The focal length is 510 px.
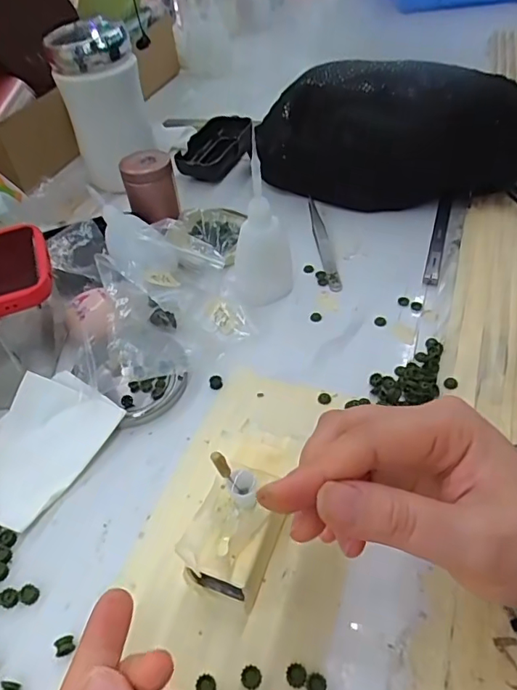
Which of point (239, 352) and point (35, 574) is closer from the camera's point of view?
point (35, 574)

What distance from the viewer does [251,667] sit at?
8.95 inches

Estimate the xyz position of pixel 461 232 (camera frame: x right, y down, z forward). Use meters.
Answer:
(0.173, -0.096, 0.436)

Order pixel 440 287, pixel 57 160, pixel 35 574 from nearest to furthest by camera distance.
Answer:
pixel 35 574 < pixel 440 287 < pixel 57 160

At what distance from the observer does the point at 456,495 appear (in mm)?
191

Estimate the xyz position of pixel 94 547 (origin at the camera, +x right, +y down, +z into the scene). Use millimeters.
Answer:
(-88, 109, 276)

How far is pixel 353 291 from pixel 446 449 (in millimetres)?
222

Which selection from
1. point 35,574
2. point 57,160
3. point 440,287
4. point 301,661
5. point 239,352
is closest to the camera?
point 301,661

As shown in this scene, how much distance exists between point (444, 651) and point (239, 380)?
0.187m

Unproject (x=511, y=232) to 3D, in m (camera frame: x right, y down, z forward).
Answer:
(0.214, -0.096, 0.434)

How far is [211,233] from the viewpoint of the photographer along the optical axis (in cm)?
43.6

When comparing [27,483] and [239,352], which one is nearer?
[27,483]

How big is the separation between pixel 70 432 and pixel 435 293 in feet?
0.906

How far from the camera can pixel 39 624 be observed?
249 mm

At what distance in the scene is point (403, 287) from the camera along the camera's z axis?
1.290ft

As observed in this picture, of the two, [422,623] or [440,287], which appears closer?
[422,623]

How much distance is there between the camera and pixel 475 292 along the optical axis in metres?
0.382

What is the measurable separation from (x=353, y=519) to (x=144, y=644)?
13.6 cm

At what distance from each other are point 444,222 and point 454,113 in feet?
0.302

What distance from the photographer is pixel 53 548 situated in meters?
0.277

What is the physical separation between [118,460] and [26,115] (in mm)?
405

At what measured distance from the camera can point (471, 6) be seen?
0.895 meters

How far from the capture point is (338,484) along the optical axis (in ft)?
0.585
